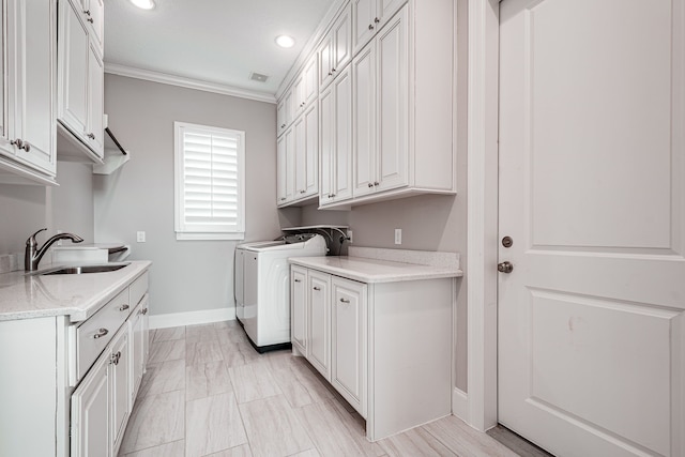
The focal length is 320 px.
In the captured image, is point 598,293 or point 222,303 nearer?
point 598,293

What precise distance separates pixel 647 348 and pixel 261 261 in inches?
97.1

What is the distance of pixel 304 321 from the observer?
2.44m

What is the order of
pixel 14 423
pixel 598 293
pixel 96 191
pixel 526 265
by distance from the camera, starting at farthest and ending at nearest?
pixel 96 191
pixel 526 265
pixel 598 293
pixel 14 423

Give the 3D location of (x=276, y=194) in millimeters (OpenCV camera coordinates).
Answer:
(-872, -454, 4211)

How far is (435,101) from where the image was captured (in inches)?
71.1

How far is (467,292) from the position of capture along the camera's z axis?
1749mm

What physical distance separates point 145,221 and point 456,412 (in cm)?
348

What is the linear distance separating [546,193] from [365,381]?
1.28 metres

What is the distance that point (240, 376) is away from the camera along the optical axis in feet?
7.70

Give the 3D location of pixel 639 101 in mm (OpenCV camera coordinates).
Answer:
(1127, -483, 1206)

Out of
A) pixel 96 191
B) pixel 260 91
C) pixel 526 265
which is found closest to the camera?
pixel 526 265

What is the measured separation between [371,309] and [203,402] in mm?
1268

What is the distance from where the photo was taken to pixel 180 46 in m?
3.06

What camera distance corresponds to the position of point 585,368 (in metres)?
1.36

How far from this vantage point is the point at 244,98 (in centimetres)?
402

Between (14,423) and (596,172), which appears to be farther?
(596,172)

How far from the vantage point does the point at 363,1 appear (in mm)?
2164

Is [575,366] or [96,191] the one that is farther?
[96,191]

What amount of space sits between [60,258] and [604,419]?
3.23m

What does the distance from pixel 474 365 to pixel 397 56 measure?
1771 millimetres

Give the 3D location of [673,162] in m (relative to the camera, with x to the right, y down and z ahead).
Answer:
(1.17, -0.23, 1.12)

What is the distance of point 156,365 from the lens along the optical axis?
2.53 meters
